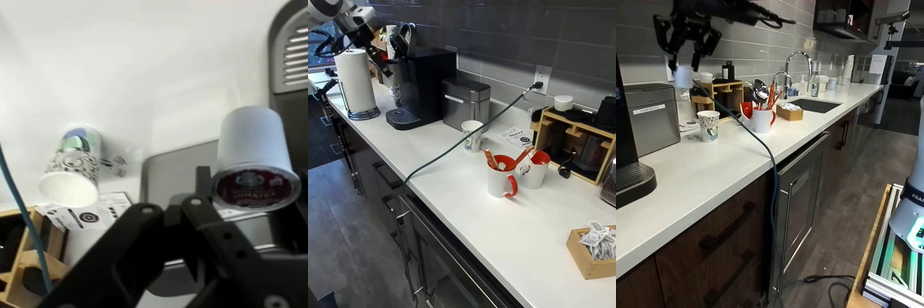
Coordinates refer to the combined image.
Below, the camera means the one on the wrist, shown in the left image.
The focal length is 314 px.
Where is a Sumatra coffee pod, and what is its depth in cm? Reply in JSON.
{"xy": [252, 139], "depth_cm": 16.7}
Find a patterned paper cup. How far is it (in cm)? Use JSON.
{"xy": [74, 162], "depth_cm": 46.9}
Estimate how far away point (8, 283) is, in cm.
59.7
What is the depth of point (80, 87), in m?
0.476
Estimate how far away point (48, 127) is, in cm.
53.3
